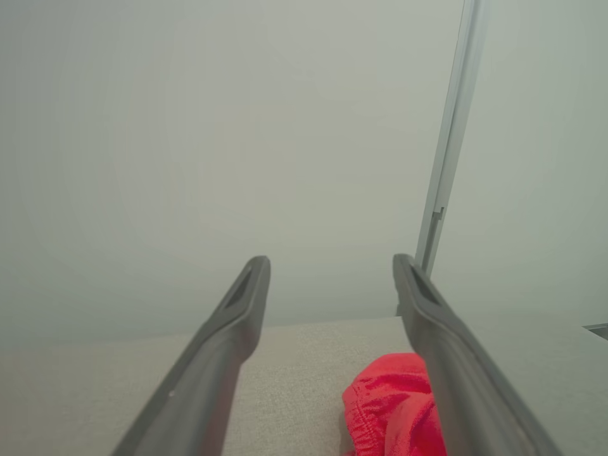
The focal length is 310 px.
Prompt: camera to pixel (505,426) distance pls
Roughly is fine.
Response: 2 in

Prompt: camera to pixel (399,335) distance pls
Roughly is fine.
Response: 17 in

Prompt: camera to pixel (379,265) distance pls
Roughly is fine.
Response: 30 in

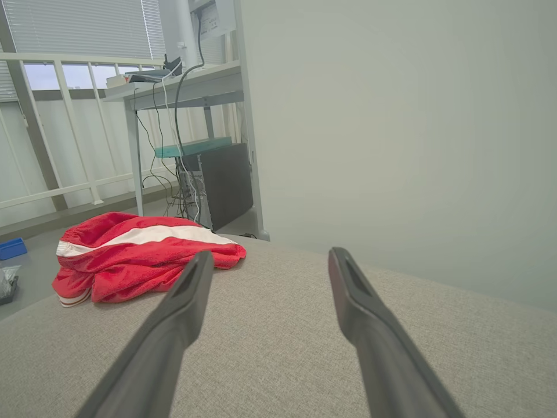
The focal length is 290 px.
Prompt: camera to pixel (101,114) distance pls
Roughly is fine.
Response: 85 in

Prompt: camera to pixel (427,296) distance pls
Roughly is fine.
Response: 14 in

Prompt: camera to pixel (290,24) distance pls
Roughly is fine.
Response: 27 in

